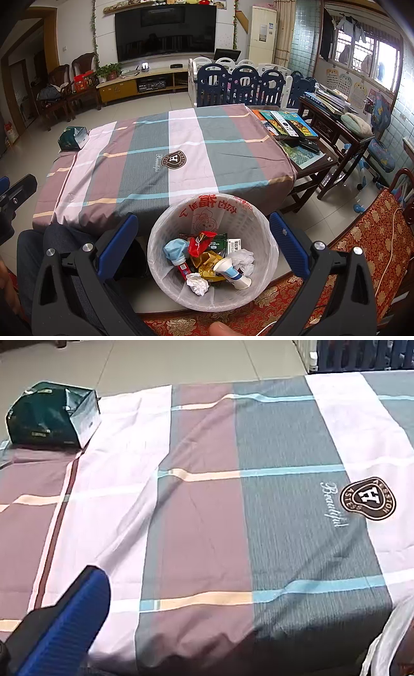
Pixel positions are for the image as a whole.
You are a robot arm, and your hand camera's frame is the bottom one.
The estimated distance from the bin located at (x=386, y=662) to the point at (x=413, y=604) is 7.6 cm.
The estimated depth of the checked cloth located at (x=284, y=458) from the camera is 57.4 cm.
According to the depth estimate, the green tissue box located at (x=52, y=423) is 60.4 cm from the camera.
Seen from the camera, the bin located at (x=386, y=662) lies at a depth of 32.6 cm.
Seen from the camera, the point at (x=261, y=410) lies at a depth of 67.2 cm.
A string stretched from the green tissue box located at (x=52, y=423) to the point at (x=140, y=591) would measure 34.1 cm.
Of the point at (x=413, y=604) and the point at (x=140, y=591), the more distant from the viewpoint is the point at (x=140, y=591).
